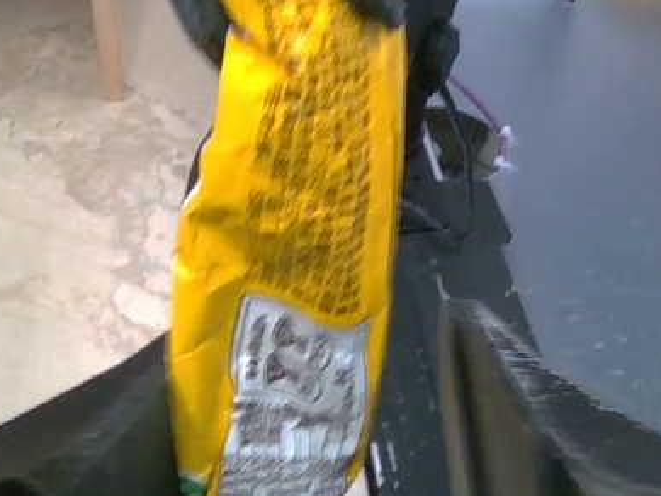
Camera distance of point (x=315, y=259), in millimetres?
99mm
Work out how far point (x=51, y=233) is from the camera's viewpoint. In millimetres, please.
476mm
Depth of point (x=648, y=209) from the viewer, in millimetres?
535mm
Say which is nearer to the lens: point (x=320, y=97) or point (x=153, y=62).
Point (x=320, y=97)
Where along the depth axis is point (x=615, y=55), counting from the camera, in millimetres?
689mm
